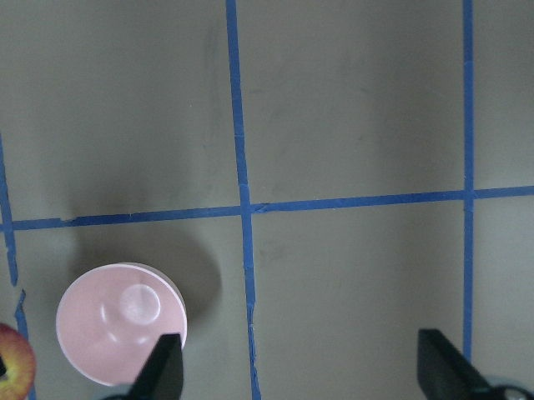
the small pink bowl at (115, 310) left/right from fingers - left by 177 millimetres
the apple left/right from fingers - left by 222 millimetres
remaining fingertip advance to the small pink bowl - 241 millimetres
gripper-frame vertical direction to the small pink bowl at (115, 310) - down
